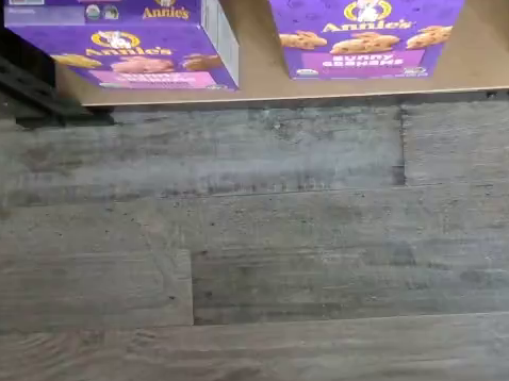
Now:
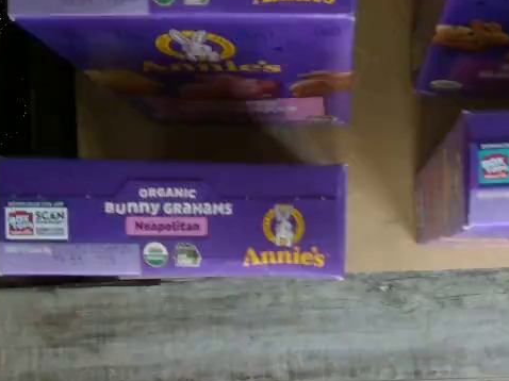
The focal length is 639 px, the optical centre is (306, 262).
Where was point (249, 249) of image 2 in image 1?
[146, 6]
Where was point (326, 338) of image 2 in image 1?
[235, 164]
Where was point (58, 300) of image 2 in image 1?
[37, 137]
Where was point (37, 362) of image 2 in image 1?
[23, 183]
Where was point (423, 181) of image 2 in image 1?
hidden
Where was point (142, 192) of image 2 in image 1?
out of view
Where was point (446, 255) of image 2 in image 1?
[310, 86]
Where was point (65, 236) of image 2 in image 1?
[42, 0]
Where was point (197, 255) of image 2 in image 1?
[116, 10]
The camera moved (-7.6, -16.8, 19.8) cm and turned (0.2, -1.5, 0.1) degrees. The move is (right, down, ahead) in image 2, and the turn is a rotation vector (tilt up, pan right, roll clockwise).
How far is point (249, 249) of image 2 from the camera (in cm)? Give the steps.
Match in image 1: (146, 6)
Lens distortion: small
Without the rotation = (146, 6) rotated by (-0.2, 1.5, -0.1) degrees = (163, 10)
Shift in y = 10 - 249 = -239 px
Pixels from centre = 10 - 262 = -252 px
Depth = (focal length * move down - pixels from centre * move ahead) / shift = (639 * (-16.8) - (-252) * 19.8) / (-239) = (-10735.2 - (-4989.6)) / (-239) = -5745.6 / (-239) = 24.0 cm
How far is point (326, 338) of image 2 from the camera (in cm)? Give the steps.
Match in image 1: (235, 164)
Lens distortion: small
Without the rotation = (235, 164) rotated by (-0.2, 1.5, -0.1) degrees = (252, 167)
Shift in y = 167 - 338 = -171 px
Pixels from centre = 167 - 262 = -95 px
Depth = (focal length * move down - pixels from centre * move ahead) / shift = (639 * (-16.8) - (-95) * 19.8) / (-171) = (-10735.2 - (-1881)) / (-171) = -8854.2 / (-171) = 51.8 cm
